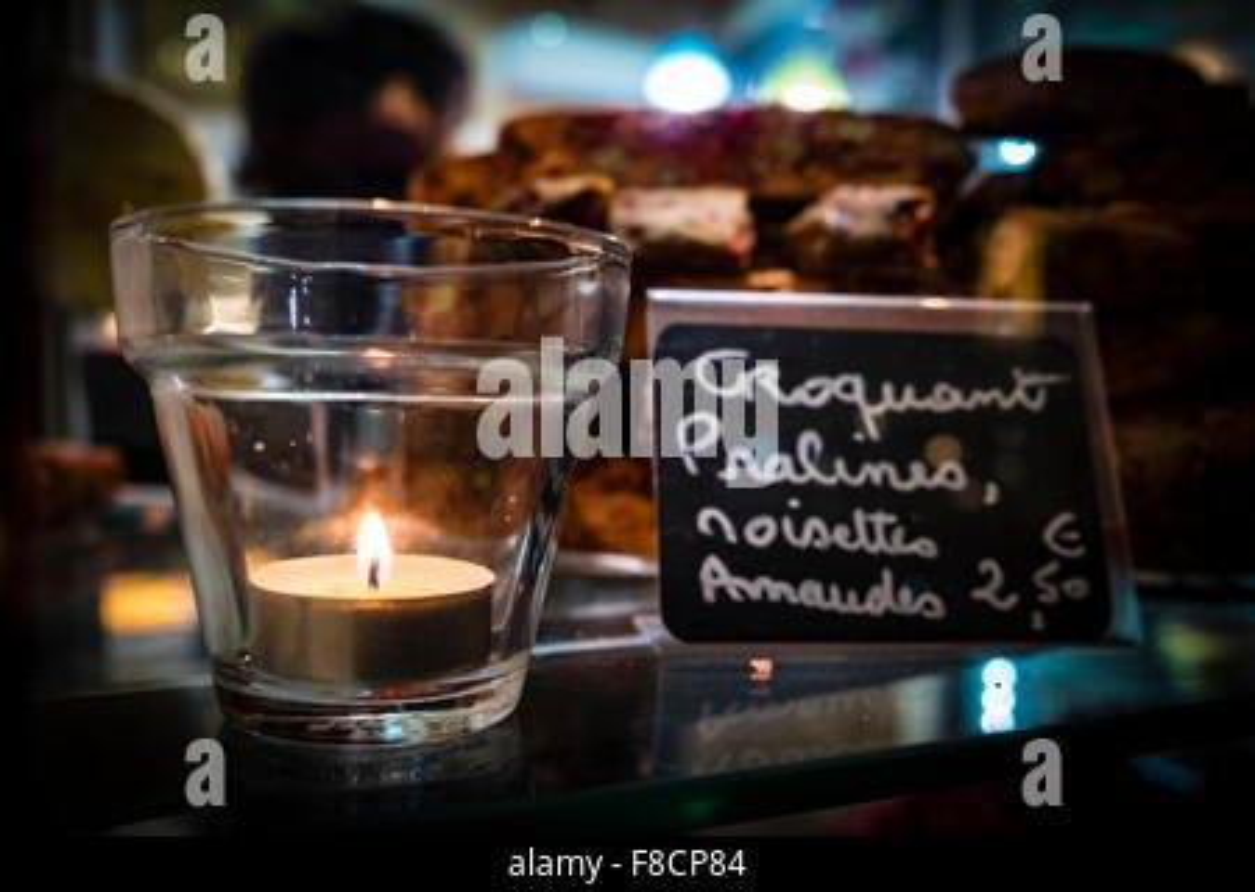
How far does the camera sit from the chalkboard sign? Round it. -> 25 centimeters
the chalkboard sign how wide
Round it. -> 7 centimeters
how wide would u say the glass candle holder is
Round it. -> 9 centimeters
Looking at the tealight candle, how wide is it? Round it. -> 4 centimeters
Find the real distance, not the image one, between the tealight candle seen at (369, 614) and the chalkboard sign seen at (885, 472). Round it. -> 11 centimeters
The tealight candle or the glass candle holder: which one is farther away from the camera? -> the glass candle holder
